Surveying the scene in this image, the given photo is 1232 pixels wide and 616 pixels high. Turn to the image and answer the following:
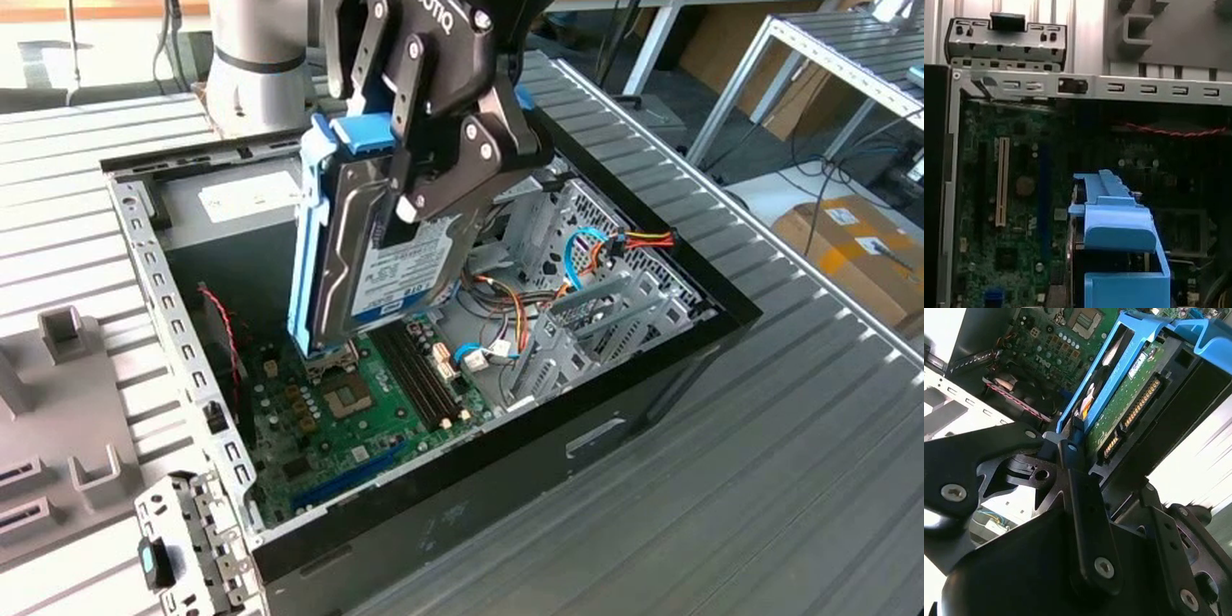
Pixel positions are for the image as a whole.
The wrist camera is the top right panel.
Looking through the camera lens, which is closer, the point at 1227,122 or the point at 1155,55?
the point at 1227,122

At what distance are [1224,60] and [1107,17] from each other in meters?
0.136

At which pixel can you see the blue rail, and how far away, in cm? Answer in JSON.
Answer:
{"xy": [1123, 283], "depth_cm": 11.2}

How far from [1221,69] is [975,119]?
271 mm

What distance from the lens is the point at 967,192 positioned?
1.397ft

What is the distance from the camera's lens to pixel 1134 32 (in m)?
0.433

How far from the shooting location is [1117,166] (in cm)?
44.1

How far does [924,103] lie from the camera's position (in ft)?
0.886

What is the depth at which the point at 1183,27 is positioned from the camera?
0.459m

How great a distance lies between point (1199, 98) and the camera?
11.31 inches

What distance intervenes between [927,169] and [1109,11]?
27.6 centimetres

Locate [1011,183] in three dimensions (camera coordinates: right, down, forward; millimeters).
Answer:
(-66, 29, 428)

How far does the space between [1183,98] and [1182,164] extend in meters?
0.171

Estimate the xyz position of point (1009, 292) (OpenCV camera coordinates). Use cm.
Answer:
(-6.8, 13.5, 43.2)

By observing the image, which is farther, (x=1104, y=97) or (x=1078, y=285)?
(x=1104, y=97)

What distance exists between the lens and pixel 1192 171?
0.447 m

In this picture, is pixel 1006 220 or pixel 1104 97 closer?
pixel 1104 97

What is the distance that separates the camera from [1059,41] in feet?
1.050
